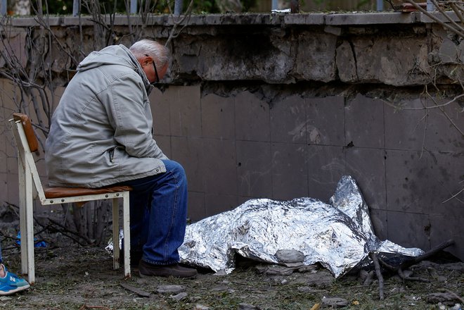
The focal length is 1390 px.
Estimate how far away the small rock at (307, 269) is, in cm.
866.6
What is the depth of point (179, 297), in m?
7.86
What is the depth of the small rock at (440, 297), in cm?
741.4
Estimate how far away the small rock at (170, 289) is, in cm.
812.3
